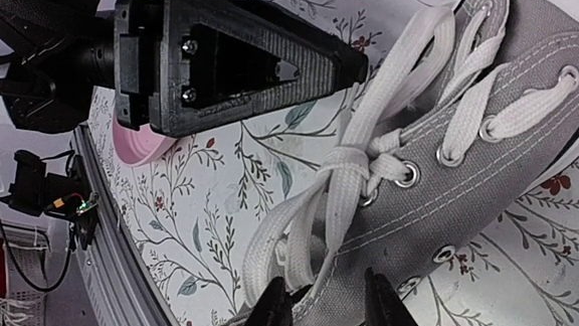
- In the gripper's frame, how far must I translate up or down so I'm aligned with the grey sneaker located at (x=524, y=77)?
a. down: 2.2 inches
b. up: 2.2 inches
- b
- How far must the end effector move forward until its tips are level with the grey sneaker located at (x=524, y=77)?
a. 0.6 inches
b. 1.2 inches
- b
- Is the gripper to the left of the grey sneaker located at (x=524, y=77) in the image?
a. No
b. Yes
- b
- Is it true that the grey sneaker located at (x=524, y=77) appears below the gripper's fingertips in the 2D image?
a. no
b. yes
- a
